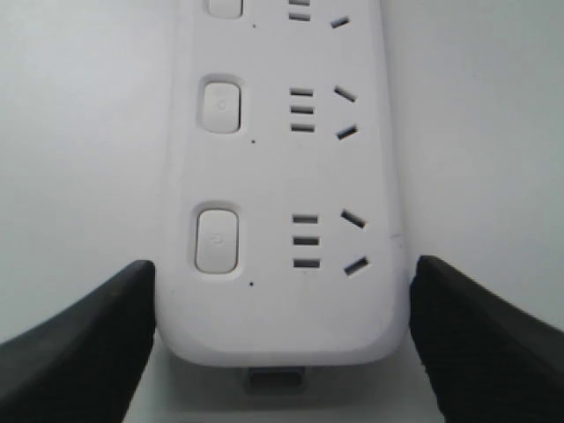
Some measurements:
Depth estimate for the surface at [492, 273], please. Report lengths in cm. 15.9 cm or so.
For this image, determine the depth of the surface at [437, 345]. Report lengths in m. It's 0.074 m away.
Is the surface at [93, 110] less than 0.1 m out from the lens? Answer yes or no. No
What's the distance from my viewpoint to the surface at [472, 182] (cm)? Its depth is about 17.0 cm.
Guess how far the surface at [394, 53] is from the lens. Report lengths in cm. I'd say 18.5 cm.
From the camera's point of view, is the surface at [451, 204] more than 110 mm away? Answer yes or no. Yes
